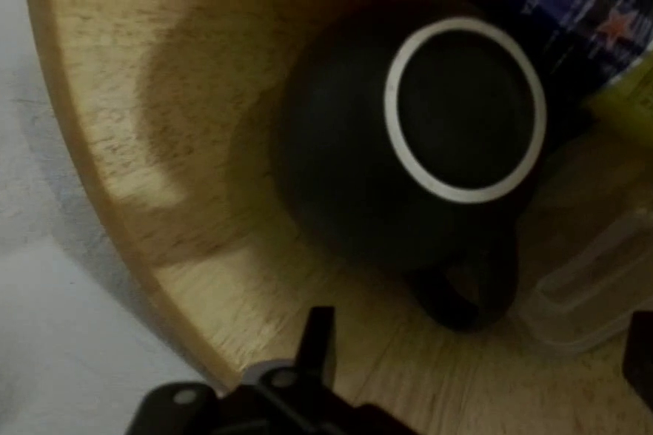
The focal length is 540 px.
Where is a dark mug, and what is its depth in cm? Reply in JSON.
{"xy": [410, 132], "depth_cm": 17.0}
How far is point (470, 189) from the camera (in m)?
0.18
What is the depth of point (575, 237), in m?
0.22
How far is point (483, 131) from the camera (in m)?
0.18
